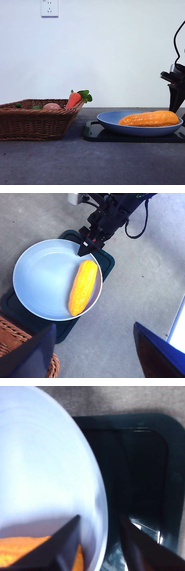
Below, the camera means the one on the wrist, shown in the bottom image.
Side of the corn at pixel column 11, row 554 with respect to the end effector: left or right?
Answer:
Left.
